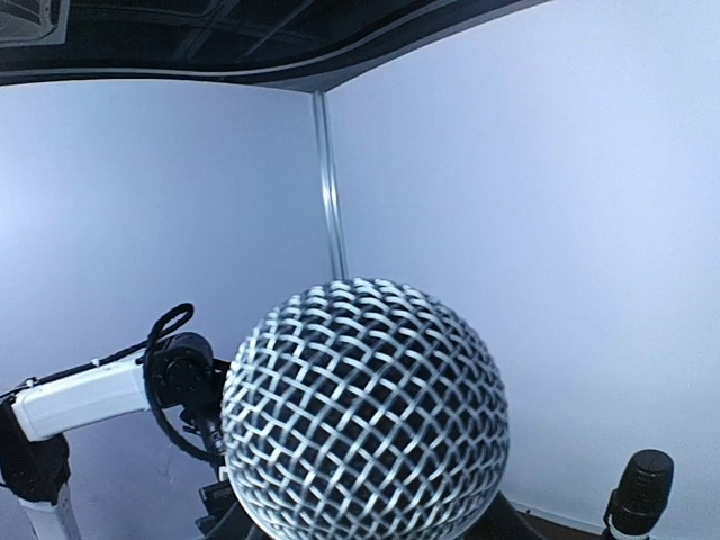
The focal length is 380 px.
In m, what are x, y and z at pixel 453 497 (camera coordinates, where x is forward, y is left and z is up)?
(0.058, -0.016, -0.041)

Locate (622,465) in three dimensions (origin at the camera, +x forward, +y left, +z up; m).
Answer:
(0.493, -0.443, -0.340)

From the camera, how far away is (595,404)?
52.9 cm

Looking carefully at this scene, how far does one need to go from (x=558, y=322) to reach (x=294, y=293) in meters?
0.559

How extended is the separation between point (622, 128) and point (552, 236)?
204 millimetres

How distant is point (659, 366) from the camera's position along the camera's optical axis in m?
0.446

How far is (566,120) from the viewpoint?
1.646 feet

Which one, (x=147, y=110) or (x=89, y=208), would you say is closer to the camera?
(x=89, y=208)

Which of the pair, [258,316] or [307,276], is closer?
[258,316]

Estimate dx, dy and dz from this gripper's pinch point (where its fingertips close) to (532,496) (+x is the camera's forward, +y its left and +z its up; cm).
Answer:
(53.6, -33.7, -41.0)

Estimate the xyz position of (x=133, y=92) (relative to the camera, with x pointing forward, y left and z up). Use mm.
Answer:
(585, 445, 335)

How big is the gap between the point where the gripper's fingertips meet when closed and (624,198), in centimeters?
54.6

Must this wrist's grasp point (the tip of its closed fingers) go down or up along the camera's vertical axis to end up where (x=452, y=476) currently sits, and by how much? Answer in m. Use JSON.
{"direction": "up", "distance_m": 0.018}

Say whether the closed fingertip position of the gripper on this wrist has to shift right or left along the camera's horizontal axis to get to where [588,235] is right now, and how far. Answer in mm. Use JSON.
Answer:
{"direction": "right", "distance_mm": 337}

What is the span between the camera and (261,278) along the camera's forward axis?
0.799m

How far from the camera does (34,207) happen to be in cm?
47.4

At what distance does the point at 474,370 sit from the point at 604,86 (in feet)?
1.896

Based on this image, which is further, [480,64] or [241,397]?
[480,64]

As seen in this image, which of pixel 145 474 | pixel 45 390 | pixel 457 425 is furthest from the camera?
pixel 145 474

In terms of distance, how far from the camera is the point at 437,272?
736mm

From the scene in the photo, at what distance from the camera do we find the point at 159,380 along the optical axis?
0.319 metres

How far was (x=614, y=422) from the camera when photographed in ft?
1.655

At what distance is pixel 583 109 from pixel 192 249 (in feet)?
2.381

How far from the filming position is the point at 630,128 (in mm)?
431

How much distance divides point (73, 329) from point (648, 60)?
1013 mm

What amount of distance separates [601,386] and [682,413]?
0.150m

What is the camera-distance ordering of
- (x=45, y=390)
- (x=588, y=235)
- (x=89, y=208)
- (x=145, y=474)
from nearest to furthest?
(x=45, y=390) < (x=588, y=235) < (x=89, y=208) < (x=145, y=474)
